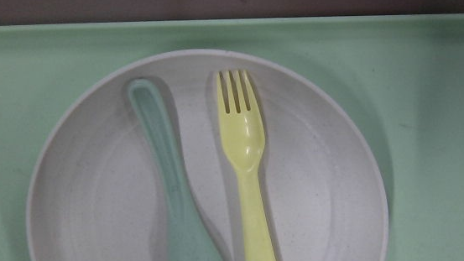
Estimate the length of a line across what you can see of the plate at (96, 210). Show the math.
Physical size ≈ 19.2 cm
Opposite edges: (28, 201), (385, 201)
Apparent size = 385 − 28 = 357 px
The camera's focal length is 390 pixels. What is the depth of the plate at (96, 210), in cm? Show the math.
Distance from the camera = focal length × physical size ÷ apparent size = 390 × 19.2 ÷ 357 = 21.0 cm
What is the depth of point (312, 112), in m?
0.221
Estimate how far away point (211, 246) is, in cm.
23.4
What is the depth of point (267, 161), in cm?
23.3
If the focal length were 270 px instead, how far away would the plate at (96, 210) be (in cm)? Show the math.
Distance from the camera = focal length × physical size ÷ apparent size = 270 × 19.2 ÷ 357 = 14.5 cm
